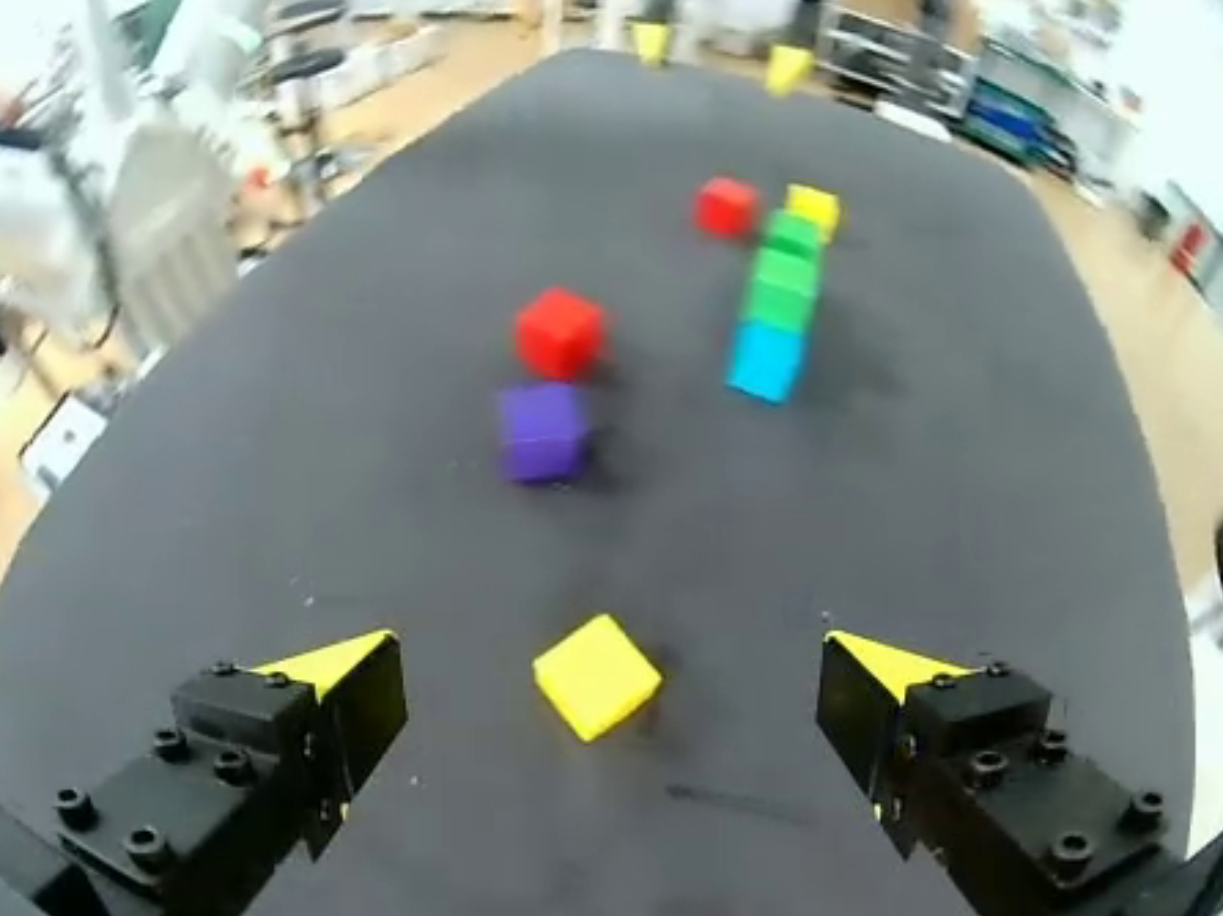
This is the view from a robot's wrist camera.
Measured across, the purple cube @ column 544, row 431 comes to 0.03 m.
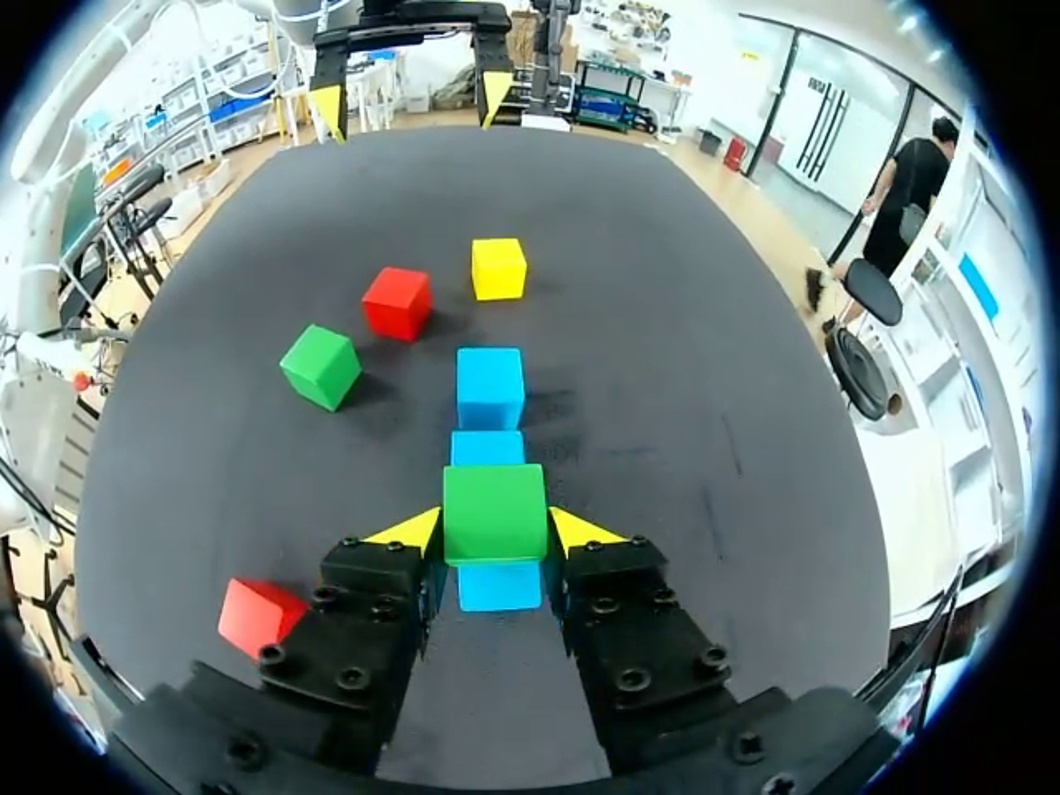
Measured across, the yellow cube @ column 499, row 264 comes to 0.03 m.
